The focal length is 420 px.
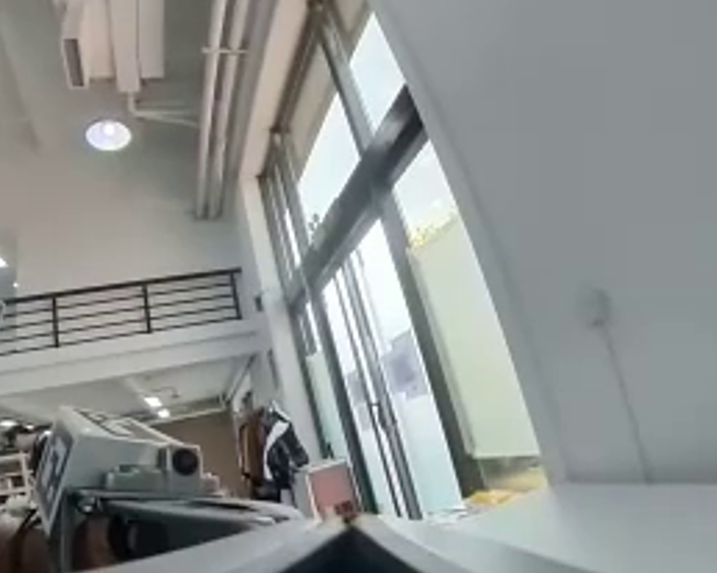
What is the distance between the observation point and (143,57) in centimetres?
403.8

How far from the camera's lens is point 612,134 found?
103.6cm

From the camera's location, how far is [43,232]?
17.118ft

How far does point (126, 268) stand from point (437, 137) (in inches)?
208.84

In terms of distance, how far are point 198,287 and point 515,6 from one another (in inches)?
217.97

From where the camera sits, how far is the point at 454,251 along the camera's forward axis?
2.260 m

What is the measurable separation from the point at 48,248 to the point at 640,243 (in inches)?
262.69

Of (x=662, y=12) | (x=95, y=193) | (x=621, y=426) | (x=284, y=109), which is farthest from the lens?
(x=95, y=193)

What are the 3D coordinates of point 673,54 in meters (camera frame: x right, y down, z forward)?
(0.772, -0.579, 0.829)

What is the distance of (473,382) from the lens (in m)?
2.235

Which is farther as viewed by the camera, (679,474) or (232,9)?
(232,9)

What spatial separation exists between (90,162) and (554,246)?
6.823m

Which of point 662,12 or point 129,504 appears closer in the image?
point 129,504

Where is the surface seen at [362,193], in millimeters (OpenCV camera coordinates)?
(31, -654, 2911)

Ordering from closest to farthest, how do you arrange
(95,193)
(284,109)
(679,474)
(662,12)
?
(662,12)
(679,474)
(284,109)
(95,193)

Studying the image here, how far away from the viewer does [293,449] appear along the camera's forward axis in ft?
13.592

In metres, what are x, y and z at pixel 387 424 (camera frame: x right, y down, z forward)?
(0.226, 1.046, 3.079)

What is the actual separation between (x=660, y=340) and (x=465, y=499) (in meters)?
1.649

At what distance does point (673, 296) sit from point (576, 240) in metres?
0.341

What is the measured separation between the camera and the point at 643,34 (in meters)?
0.887

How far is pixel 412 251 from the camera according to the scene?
263.0 centimetres

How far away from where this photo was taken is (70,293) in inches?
200.10
